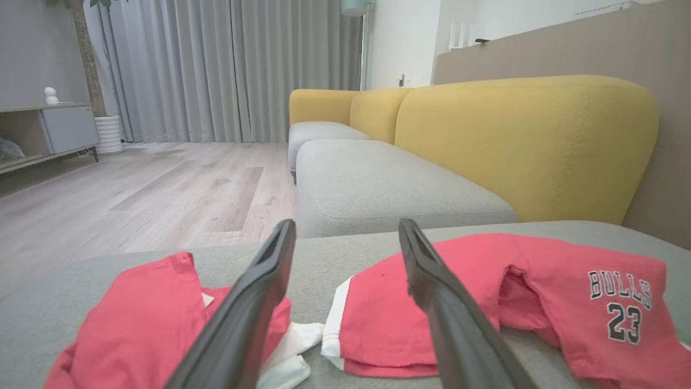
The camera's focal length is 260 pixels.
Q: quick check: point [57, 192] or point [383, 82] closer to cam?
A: Point [57, 192]
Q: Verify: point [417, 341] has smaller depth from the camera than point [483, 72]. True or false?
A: True
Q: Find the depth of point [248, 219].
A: About 4.3 ft
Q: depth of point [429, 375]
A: About 0.7 ft
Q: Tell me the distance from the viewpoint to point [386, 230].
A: About 2.0 ft
